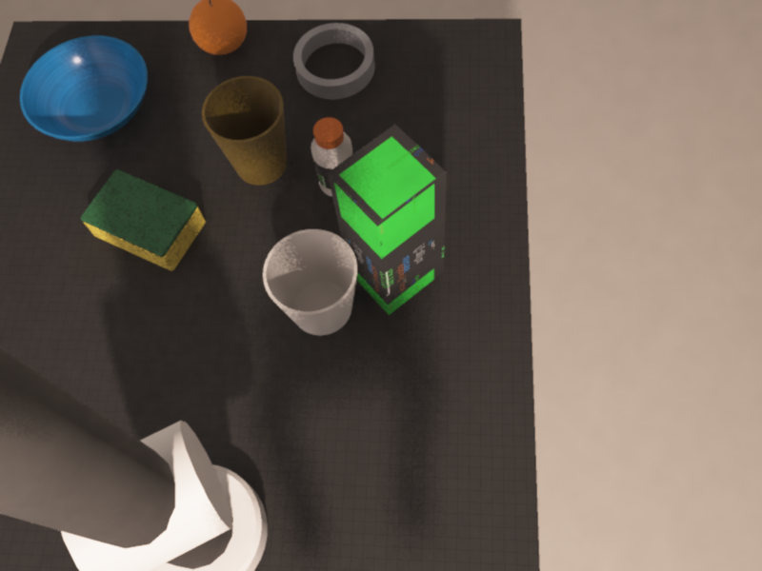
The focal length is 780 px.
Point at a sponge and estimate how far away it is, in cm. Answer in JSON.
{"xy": [144, 219], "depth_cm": 82.3}
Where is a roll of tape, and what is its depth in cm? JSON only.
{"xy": [332, 37], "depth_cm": 95.0}
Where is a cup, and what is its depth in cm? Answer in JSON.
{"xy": [248, 119], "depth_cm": 86.6}
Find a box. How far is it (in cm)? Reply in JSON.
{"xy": [391, 215], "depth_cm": 63.6}
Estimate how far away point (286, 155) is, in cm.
87.1
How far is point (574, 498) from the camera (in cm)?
147.4
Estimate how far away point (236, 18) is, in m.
0.919
